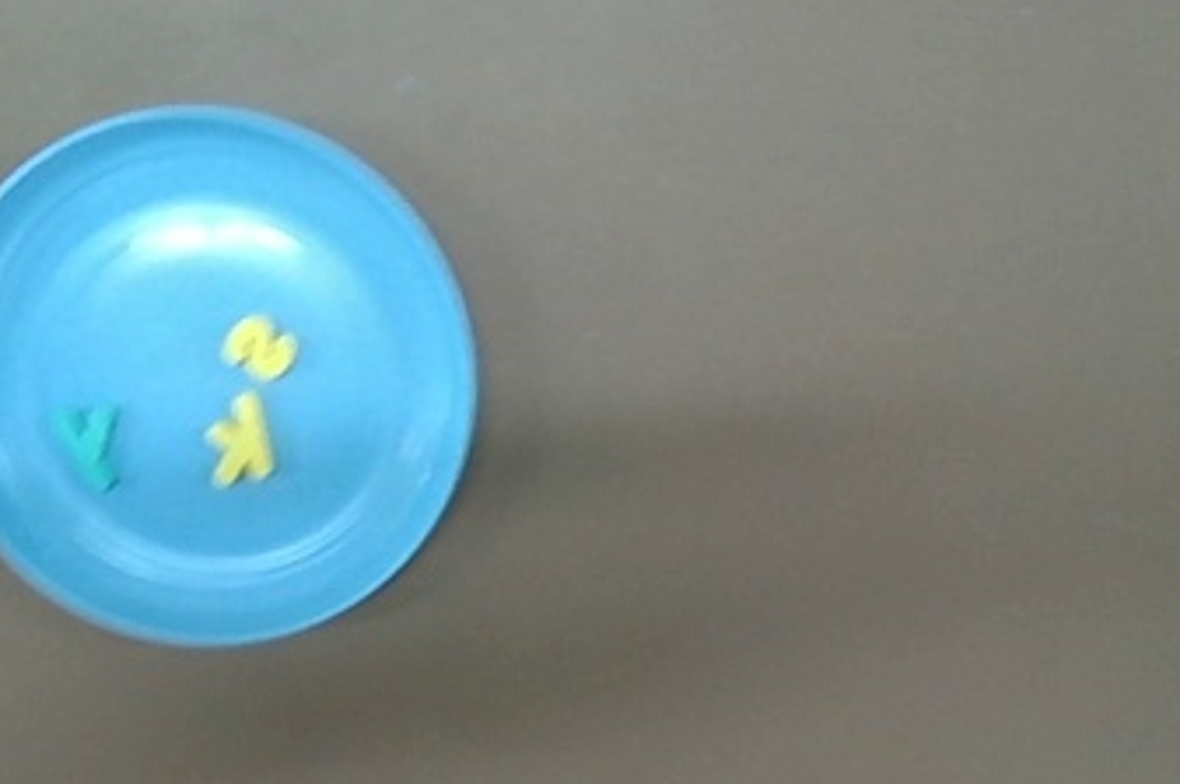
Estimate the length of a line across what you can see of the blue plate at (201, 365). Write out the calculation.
Real span ≈ 19.7 cm
Edge pixels: (201, 110), (201, 642)
Span in pixels = 642 − 110 = 532 px
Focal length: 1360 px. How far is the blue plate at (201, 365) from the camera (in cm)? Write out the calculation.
Depth = focal length × real span / span in pixels = 1360 × 19.7 / 532 = 50.4 cm
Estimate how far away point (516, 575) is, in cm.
54.9
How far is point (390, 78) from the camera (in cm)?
50.1
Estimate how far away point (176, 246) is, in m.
0.502
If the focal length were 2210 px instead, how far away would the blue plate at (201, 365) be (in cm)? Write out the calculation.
Depth = focal length × real span / span in pixels = 2210 × 19.7 / 532 = 81.8 cm
